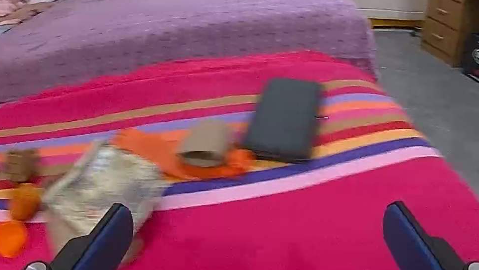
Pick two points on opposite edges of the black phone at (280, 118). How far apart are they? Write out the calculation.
Actual size ≈ 7.9 cm
Opposite edges: (253, 111), (319, 128)
Apparent size = √((319 − 253)² + (128 − 111)²) = 68 px
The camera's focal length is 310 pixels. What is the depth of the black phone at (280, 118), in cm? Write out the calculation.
Distance from the camera = focal length × actual size / apparent size = 310 × 7.9 / 68 = 36.0 cm
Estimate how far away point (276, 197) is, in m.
0.271
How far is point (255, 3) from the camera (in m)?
1.072
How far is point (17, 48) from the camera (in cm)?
92.2
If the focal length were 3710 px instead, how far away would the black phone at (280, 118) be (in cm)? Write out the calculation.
Distance from the camera = focal length × actual size / apparent size = 3710 × 7.9 / 68 = 431.0 cm
